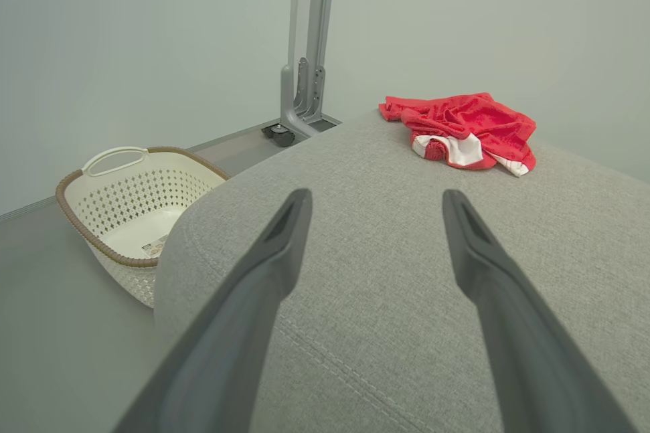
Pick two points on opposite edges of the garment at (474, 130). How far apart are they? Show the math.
Physical size ≈ 19.6 cm
Edge pixels: (384, 117), (528, 138)
Size in pixels = √((528 − 384)² + (138 − 117)²) = 146 px
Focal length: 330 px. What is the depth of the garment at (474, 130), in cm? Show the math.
Distance from the camera = focal length × physical size ÷ size in pixels = 330 × 19.6 ÷ 146 = 44.3 cm
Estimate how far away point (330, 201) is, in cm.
30.8
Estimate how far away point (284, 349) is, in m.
0.213
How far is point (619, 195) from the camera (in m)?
0.395
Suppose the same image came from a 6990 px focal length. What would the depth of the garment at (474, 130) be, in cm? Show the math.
Distance from the camera = focal length × physical size ÷ size in pixels = 6990 × 19.6 ÷ 146 = 938.4 cm
